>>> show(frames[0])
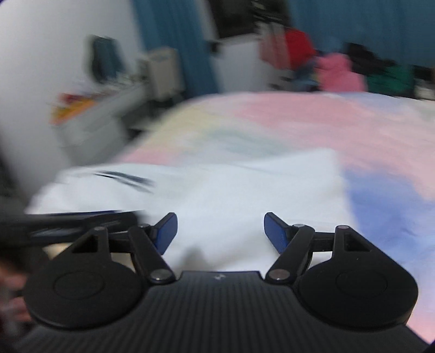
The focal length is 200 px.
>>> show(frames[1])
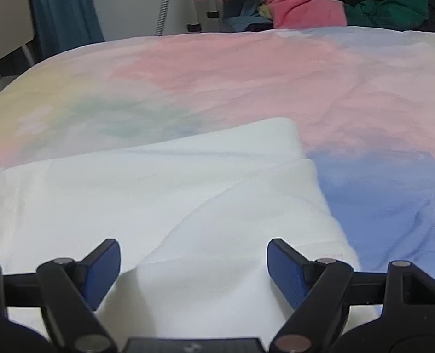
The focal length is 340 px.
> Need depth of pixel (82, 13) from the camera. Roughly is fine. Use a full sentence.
The range from the camera to pixel (82, 13) is 1.5 m.
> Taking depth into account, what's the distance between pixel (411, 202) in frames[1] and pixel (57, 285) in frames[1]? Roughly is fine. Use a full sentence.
Pixel (411, 202) in frames[1] and pixel (57, 285) in frames[1] sit about 0.3 m from each other.
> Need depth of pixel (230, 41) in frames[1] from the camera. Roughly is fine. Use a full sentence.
From the lens, pixel (230, 41) in frames[1] is about 0.6 m away.
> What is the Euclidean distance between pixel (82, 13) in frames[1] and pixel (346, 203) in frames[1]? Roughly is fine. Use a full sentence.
Measured point to point, pixel (82, 13) in frames[1] and pixel (346, 203) in frames[1] are 1.6 m apart.
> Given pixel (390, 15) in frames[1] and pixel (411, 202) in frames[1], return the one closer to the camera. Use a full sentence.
The nearer to the camera, of pixel (390, 15) in frames[1] and pixel (411, 202) in frames[1], is pixel (411, 202) in frames[1].
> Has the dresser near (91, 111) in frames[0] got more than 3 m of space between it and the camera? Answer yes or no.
no
